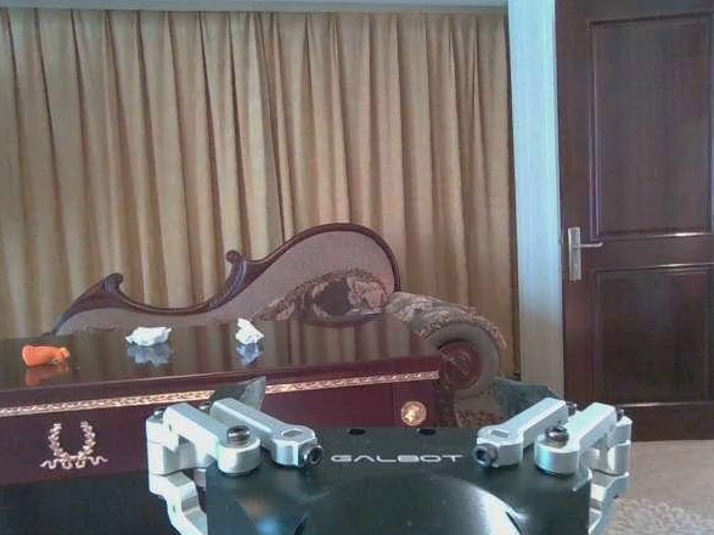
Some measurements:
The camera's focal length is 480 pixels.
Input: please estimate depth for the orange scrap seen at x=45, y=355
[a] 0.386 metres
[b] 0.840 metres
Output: [b]
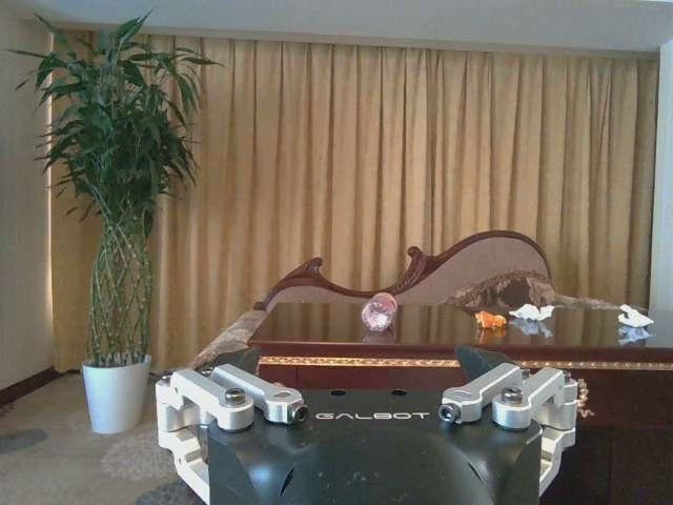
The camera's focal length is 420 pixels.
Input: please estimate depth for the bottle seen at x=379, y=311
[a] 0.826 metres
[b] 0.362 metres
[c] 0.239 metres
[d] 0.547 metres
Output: [a]
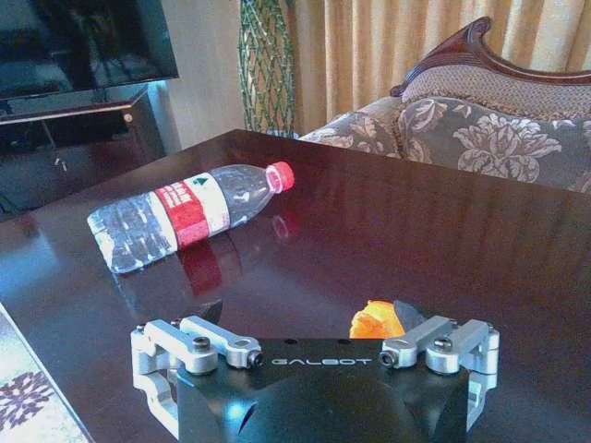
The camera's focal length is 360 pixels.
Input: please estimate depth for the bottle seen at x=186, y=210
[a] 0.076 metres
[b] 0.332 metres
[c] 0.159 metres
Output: [b]
